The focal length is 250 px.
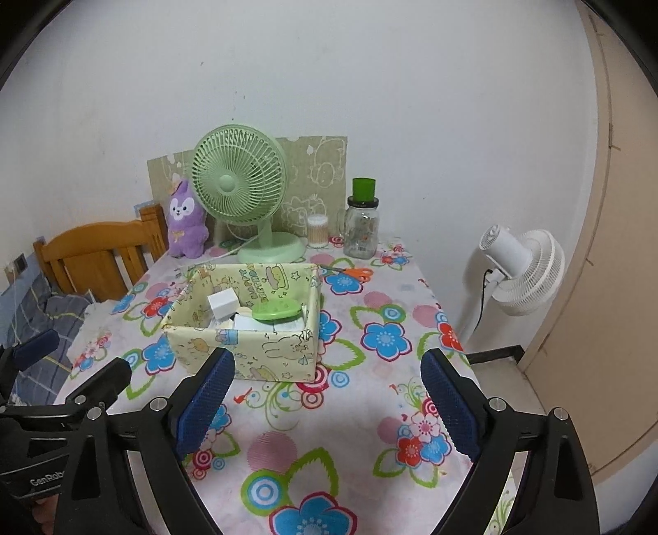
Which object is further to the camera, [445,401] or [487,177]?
[487,177]

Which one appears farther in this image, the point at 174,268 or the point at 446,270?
the point at 446,270

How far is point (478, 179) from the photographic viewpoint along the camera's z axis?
63.2 centimetres

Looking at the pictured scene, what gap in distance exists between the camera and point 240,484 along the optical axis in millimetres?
197

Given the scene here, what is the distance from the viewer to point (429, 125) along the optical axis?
555mm

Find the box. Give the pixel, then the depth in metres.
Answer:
(246, 337), 0.263 metres

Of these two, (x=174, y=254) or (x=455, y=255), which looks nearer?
(x=174, y=254)

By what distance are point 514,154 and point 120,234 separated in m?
1.342

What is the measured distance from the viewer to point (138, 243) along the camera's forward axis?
0.665 metres

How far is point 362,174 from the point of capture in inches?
25.02

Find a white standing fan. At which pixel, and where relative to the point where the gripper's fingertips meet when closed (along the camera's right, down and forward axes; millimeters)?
(520, 268), offset (553, -77, 444)

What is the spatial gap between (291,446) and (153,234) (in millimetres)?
726

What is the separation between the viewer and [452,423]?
0.254 feet

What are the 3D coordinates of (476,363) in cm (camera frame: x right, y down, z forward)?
(81.5, 44.1, 115.5)

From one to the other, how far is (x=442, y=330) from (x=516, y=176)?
2.132ft

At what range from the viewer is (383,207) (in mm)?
688

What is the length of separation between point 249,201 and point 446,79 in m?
0.624

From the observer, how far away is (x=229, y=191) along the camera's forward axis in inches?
17.03

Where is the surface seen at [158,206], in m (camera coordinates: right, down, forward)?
(-0.514, -0.230, 0.625)
